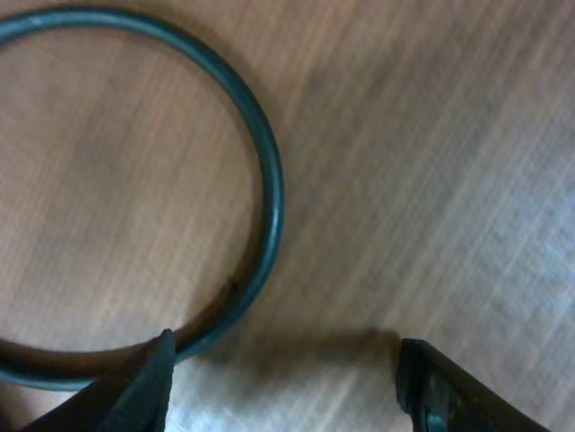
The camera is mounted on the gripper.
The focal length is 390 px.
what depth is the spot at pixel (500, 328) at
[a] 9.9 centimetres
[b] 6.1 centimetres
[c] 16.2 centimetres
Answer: a
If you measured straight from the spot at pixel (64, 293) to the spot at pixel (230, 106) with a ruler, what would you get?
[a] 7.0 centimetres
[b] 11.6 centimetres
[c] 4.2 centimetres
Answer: a
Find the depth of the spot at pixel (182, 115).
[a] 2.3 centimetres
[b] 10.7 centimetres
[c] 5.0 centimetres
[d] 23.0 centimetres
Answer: b
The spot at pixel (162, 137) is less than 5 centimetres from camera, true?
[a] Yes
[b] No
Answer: b
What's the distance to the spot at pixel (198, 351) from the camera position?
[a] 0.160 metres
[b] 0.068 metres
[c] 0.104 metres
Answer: c
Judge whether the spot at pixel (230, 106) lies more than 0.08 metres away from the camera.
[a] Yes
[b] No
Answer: a
